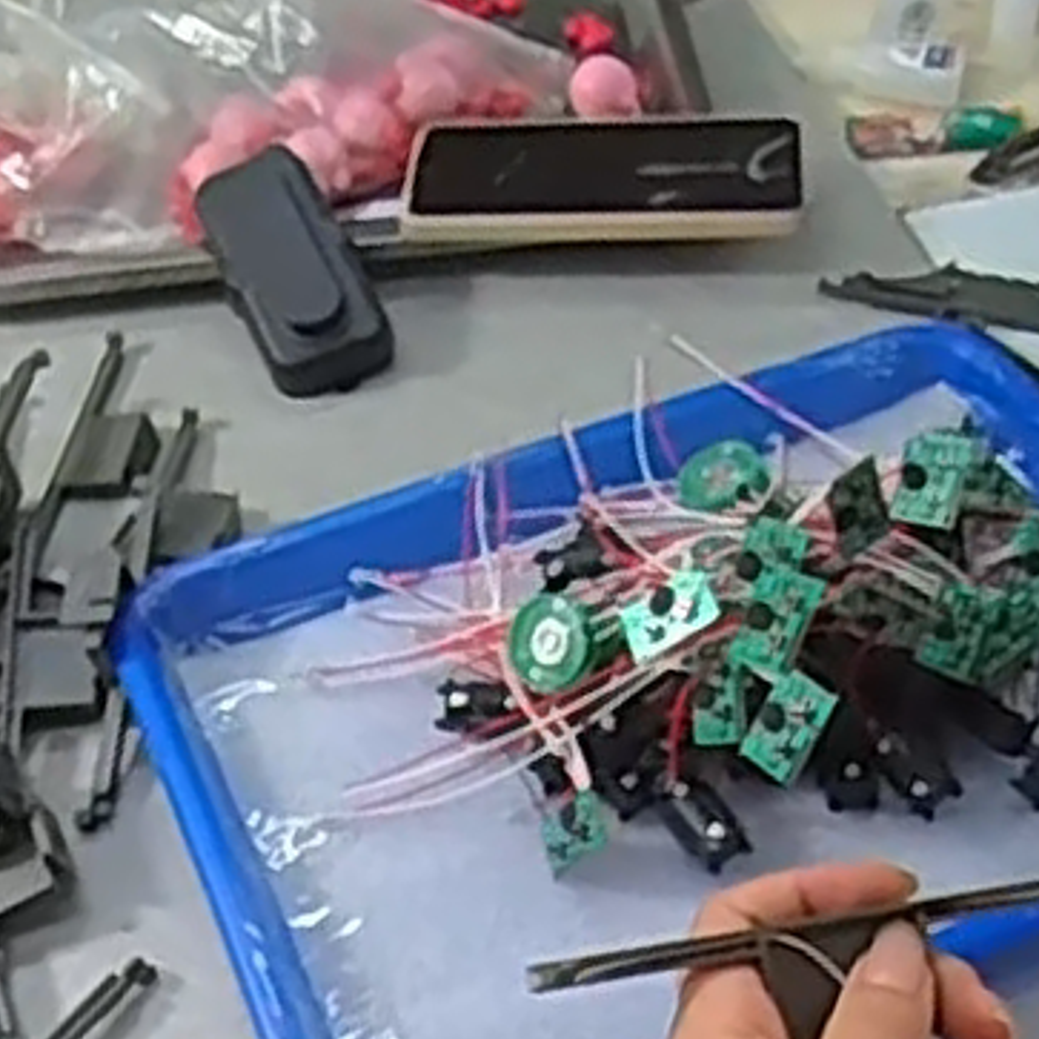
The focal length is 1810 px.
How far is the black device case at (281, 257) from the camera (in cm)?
71.3
